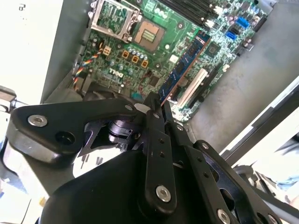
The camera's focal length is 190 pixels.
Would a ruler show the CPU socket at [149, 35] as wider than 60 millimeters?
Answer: Nope
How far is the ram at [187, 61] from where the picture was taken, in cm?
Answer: 14.4
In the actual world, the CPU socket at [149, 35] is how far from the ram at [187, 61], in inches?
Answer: 7.2
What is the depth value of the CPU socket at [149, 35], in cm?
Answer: 30.4
